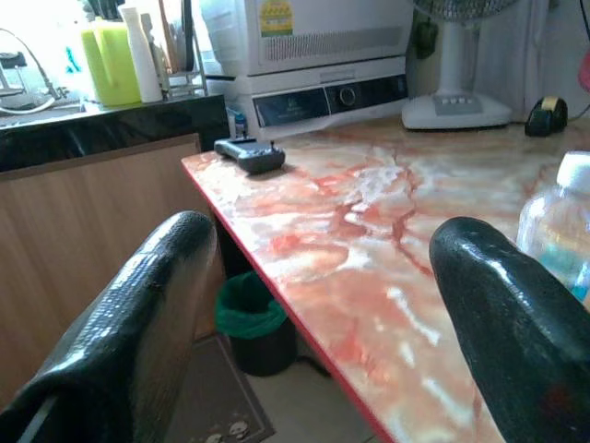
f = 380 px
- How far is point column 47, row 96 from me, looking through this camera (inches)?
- Roughly 51.1 inches.
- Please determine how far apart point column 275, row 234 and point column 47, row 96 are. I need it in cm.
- Roughly 126.5 centimetres.
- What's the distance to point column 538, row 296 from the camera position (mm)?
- Roughly 65 millimetres.
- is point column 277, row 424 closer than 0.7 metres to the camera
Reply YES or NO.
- NO.
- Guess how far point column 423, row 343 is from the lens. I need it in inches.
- Roughly 10.9 inches.
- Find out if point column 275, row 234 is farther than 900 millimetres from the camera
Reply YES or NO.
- NO.
